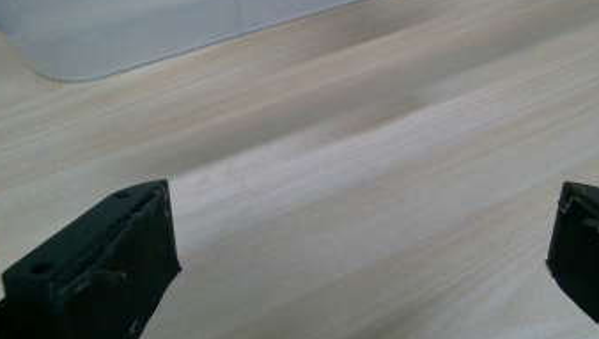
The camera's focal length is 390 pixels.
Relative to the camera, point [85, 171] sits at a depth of 158 millimeters.
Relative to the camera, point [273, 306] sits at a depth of 134 millimeters.
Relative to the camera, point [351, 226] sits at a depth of 146 millimeters.
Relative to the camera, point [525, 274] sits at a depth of 137 millimeters.
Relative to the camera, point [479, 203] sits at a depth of 149 millimeters.
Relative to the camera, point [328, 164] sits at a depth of 157 millimeters.
